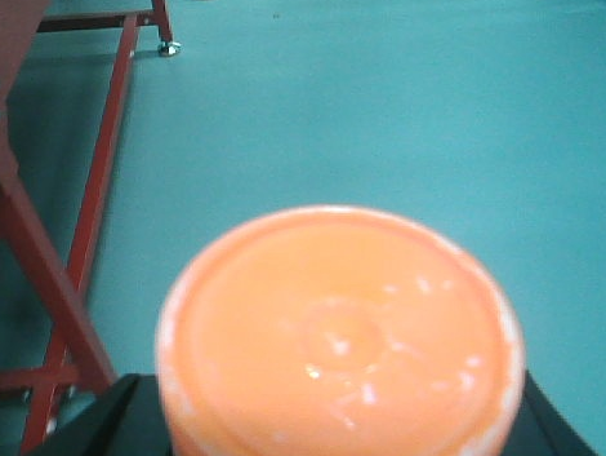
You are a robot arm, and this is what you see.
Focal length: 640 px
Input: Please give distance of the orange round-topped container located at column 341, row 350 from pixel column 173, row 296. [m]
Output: 0.028 m
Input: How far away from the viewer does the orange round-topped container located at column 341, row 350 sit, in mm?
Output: 92 mm
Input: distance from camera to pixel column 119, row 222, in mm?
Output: 1707 mm
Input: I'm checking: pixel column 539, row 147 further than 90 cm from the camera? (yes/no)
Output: yes
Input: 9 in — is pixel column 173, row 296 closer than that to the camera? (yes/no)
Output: yes
